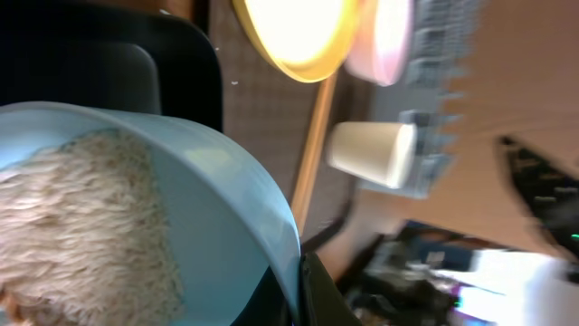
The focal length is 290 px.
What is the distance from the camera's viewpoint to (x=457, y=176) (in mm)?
912

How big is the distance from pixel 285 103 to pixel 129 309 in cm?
19.9

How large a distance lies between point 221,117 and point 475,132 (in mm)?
918

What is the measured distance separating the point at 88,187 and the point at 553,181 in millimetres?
432

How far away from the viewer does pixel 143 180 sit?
118mm

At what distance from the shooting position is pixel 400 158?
12.65 inches

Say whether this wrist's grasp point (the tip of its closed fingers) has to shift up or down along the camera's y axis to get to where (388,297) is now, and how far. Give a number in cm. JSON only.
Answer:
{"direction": "down", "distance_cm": 19.7}

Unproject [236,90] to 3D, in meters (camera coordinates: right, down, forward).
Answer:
(-0.041, -0.054, 0.217)

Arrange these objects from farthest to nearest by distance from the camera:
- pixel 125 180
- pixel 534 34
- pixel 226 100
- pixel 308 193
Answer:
1. pixel 534 34
2. pixel 308 193
3. pixel 226 100
4. pixel 125 180

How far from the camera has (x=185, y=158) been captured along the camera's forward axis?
0.069 meters

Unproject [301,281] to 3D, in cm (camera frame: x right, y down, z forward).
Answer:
(0.3, 3.0, 7.4)

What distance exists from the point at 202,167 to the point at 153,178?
0.060 m

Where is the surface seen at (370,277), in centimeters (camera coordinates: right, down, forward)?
(14.3, 20.7, 53.2)

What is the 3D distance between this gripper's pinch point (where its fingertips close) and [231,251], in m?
0.035

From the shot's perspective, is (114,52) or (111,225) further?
(114,52)

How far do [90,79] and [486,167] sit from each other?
38.91 inches

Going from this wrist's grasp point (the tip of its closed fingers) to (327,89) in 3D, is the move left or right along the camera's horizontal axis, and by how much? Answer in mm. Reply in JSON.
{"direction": "right", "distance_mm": 42}

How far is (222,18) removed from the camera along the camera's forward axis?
0.629 ft

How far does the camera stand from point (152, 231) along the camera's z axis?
0.407 ft

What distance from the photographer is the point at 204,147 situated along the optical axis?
8.3 cm

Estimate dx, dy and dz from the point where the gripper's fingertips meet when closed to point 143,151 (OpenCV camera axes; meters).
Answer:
(-0.057, -0.038, 0.020)

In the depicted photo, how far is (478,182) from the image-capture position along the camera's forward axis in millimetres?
880

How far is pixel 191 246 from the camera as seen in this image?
12.5cm

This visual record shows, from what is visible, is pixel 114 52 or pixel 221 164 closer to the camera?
pixel 221 164

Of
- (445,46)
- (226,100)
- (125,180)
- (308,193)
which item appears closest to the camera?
(125,180)

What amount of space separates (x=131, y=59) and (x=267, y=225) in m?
0.125

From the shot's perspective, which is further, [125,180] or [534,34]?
[534,34]
